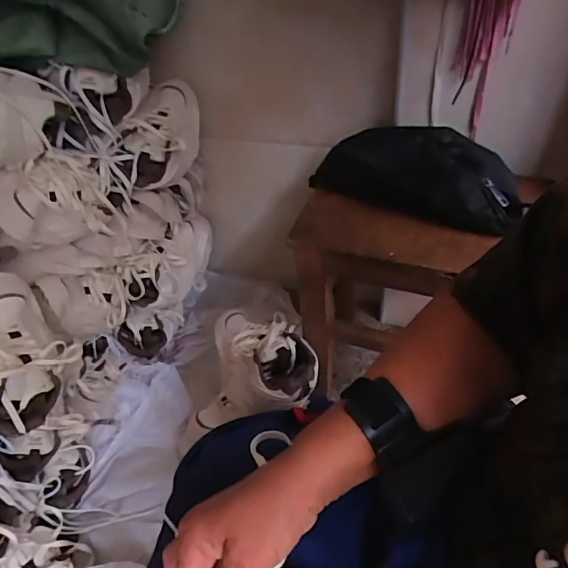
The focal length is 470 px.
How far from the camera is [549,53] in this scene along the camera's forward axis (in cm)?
58.2

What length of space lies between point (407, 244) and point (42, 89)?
1.837 feet

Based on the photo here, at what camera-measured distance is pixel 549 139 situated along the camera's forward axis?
2.042ft

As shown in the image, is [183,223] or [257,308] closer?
[183,223]

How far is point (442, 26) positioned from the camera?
0.56 meters

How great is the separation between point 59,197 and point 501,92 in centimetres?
63.4

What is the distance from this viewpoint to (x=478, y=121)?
645 millimetres

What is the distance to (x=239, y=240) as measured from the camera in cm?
113.9

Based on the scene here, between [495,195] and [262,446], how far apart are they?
0.40 m

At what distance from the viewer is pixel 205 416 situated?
2.697ft

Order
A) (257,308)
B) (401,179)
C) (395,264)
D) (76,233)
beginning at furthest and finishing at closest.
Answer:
(257,308) > (76,233) > (401,179) > (395,264)

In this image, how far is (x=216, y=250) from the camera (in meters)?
1.15

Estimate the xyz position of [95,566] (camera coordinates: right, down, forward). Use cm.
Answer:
(-28.2, 42.3, 69.9)

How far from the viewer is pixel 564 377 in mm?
216

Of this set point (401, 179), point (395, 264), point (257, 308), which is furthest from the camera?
point (257, 308)

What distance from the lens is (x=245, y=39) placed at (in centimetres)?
72.9

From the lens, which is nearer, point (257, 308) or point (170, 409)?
point (170, 409)

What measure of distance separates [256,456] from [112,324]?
0.50m

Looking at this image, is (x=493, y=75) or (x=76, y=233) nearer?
(x=493, y=75)

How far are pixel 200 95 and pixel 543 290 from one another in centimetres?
78.3

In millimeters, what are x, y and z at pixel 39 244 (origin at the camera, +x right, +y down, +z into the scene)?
(-376, -60, 717)

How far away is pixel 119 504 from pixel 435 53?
835 millimetres

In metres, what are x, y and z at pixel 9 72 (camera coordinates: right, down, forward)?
(-0.379, -0.293, 0.644)
